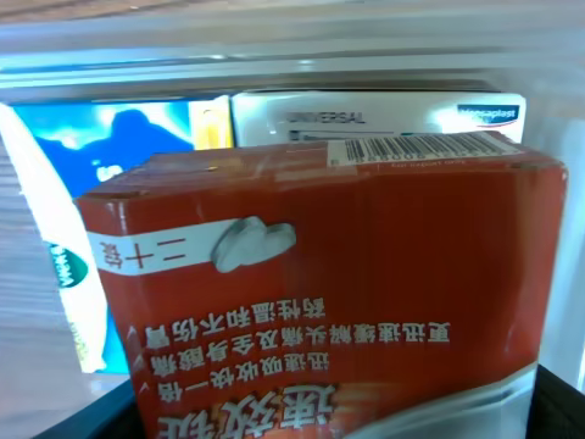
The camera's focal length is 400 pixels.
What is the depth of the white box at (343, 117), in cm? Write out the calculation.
Real size ~ 8.7 cm
Endpoints: (233, 119), (524, 114)
Size in pixels = sqrt((524 - 233)**2 + (119 - 114)**2) = 291 px
Distance from the camera = focal length * real size / size in pixels = 400 * 8.7 / 291 = 12.0 cm
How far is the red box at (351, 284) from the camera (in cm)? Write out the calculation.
Real size ~ 6.6 cm
Endpoints: (102, 284), (550, 284)
Size in pixels = 550 - 102 = 448 px
Distance from the camera = focal length * real size / size in pixels = 400 * 6.6 / 448 = 5.9 cm
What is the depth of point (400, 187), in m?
0.055
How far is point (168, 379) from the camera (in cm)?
6.1
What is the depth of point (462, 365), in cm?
6.3
